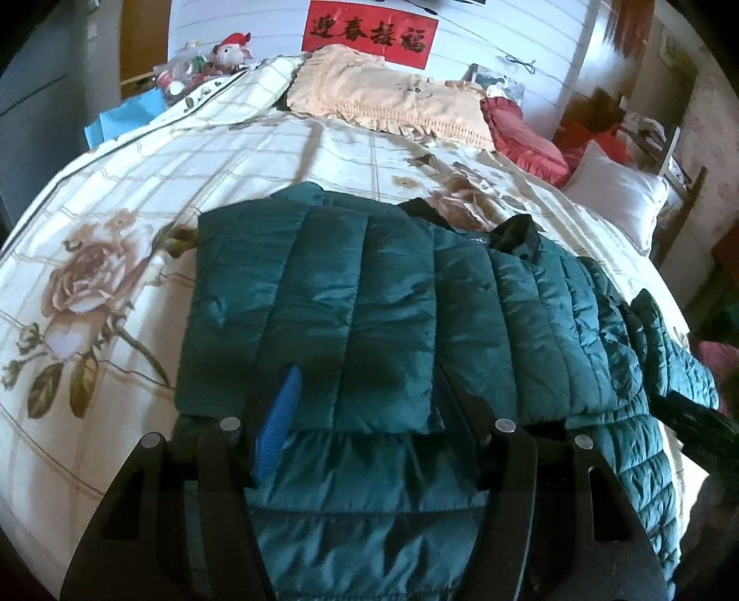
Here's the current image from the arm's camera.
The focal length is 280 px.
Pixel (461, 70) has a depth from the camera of 79 centimetres.
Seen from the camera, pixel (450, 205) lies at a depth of 36 centimetres.
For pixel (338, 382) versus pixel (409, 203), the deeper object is pixel (409, 203).
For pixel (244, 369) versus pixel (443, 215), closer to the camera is pixel (244, 369).
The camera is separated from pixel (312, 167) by 35 centimetres.
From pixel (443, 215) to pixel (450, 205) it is 4 centimetres.
